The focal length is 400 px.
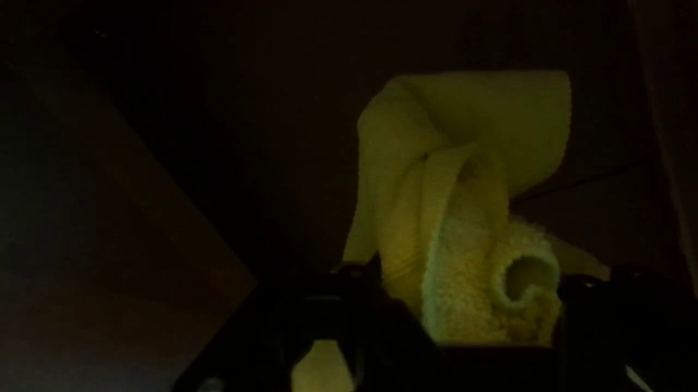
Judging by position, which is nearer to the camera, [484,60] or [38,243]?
[38,243]

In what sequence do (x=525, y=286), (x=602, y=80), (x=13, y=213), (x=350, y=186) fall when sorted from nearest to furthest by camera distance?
(x=525, y=286), (x=13, y=213), (x=602, y=80), (x=350, y=186)

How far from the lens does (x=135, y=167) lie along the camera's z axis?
0.287 meters

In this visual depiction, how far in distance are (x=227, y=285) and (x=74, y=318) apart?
0.374ft

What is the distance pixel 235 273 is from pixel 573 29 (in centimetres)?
32.8

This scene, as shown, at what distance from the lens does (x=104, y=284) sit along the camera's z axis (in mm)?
246

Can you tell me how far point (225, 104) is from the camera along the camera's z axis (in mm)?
373

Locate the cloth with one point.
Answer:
(403, 179)

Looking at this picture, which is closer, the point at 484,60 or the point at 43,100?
the point at 43,100

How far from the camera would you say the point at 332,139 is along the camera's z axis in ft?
1.230

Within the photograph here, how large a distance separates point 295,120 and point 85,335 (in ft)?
0.757

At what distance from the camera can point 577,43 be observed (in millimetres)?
305

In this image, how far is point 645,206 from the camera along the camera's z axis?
1.194ft

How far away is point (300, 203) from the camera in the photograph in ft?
1.370

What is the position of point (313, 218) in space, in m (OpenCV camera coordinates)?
(-0.040, 0.021, 0.425)

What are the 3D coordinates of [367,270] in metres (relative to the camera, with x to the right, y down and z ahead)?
(0.005, 0.023, 0.128)

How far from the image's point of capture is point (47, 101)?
0.247 m

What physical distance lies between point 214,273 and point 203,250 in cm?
2.0
